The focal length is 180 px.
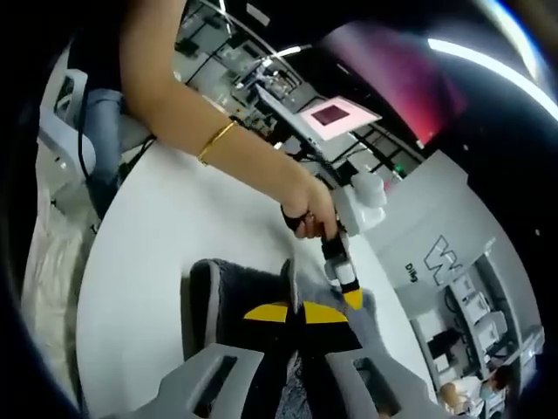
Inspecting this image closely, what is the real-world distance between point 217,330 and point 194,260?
6.9 centimetres

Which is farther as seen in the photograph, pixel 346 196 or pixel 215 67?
pixel 215 67

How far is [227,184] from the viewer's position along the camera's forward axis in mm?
258

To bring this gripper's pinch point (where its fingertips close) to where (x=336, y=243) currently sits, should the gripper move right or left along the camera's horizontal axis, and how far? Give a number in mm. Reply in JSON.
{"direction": "right", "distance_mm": 49}

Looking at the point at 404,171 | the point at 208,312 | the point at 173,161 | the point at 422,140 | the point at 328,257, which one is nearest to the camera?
the point at 208,312

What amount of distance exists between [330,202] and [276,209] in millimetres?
135

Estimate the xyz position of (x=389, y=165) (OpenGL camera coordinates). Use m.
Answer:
(2.108, 1.116, -3.416)

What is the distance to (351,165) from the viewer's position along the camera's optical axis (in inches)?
148.77

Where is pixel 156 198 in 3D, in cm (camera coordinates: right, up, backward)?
(-12.7, 1.8, -14.1)

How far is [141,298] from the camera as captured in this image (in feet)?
0.27

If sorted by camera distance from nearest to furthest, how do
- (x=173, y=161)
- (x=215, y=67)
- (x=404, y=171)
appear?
(x=173, y=161), (x=215, y=67), (x=404, y=171)

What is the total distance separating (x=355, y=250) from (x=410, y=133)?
1.528 ft

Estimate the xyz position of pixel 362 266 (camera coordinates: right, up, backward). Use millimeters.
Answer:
(243, -165, -576)

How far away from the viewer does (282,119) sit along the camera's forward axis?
477mm

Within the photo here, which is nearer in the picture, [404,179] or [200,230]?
[200,230]

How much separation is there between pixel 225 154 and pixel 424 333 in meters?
2.46

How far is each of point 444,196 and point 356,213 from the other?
2826 mm

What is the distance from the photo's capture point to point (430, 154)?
2.59m

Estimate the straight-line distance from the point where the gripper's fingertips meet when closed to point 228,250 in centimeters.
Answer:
9.6

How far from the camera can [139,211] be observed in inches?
4.65

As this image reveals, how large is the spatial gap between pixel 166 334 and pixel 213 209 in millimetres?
147

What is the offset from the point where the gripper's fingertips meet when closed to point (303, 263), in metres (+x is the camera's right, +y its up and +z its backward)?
(0.011, -0.017, -0.160)

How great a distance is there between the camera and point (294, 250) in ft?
0.95

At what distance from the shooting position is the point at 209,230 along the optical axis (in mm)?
178

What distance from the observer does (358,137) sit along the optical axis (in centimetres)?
416.8

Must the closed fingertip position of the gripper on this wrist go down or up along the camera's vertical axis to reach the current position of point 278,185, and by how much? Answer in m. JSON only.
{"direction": "up", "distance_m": 0.092}
